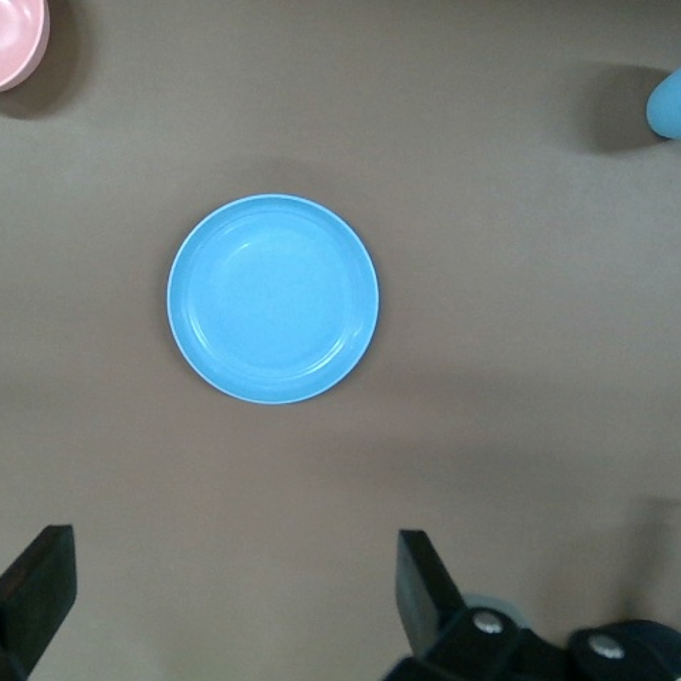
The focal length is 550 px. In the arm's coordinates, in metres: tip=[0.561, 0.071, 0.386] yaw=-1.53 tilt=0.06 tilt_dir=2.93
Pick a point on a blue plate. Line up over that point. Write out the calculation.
Blue plate: pixel (271, 291)
Where the gripper would land: (268, 337)
Offset right in the picture ≈ 0.005 m
Offset up in the picture ≈ 0.044 m
Picture right, in the arm's axes = (cos(yaw), sin(yaw)) = (cos(-1.53), sin(-1.53)) = (0.041, -0.999)
Picture up, in the arm's axes = (-sin(yaw), cos(yaw)) = (0.999, 0.041)
Move = offset right · picture right + offset up · picture up = 0.005 · (0.041, -0.999) + 0.044 · (0.999, 0.041) = (0.044, -0.003) m
Goal = tip + move = (0.561, 0.071) + (0.044, -0.003) = (0.605, 0.068) m
Length of the move = √(0.044² + (-0.003)²) = 0.044 m
Already lined up (within 0.02 m)? 0.044 ≥ 0.02, so no
